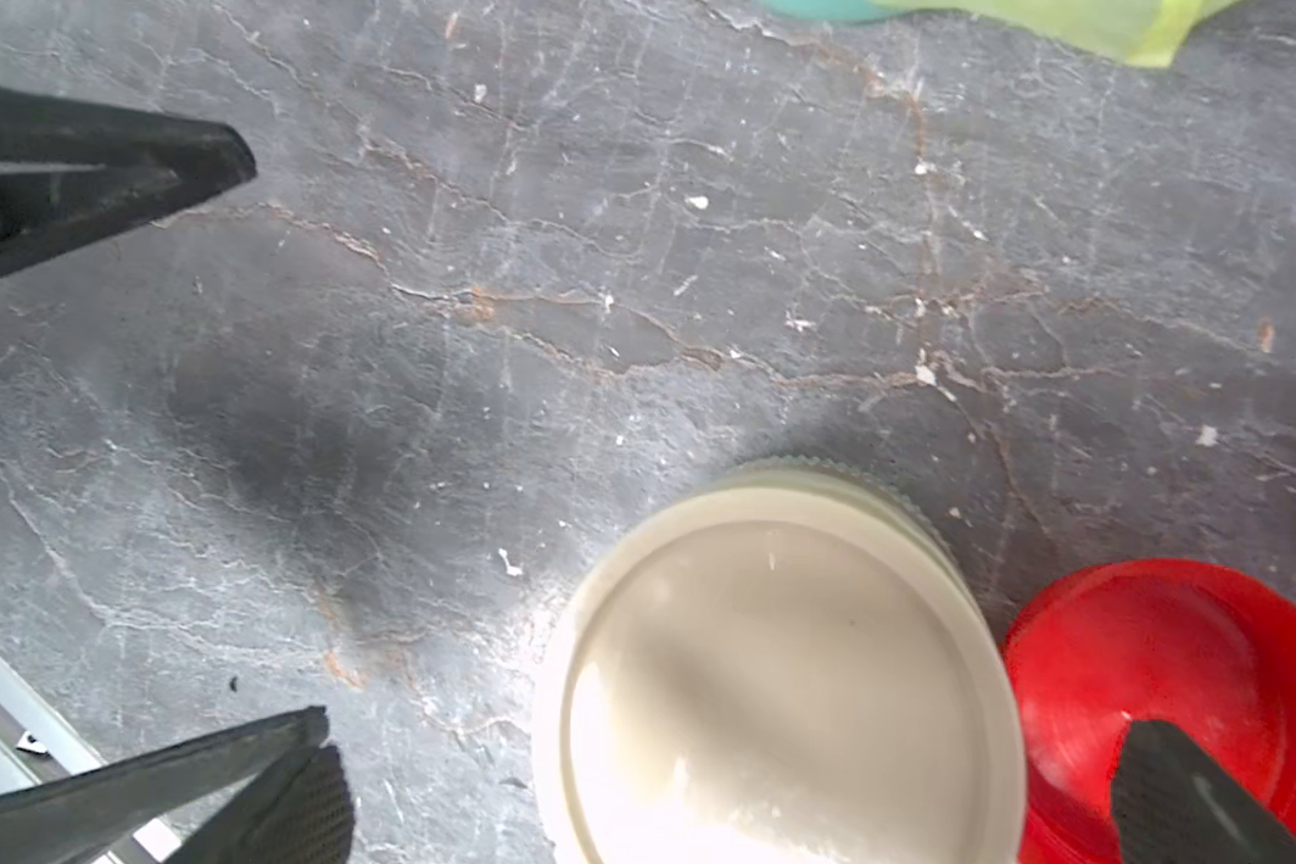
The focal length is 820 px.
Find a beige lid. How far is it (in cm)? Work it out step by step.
Pixel: (776, 711)
Edge pixels: (561, 862), (997, 656)
Apparent size = √((997 − 561)² + (862 − 656)²) = 482 px
Real size ≈ 7.6 cm
Depth = focal length × real size / apparent size = 820 × 7.6 / 482 = 12.9 cm
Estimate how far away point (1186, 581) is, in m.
0.175
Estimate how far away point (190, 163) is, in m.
0.168
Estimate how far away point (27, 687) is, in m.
0.248
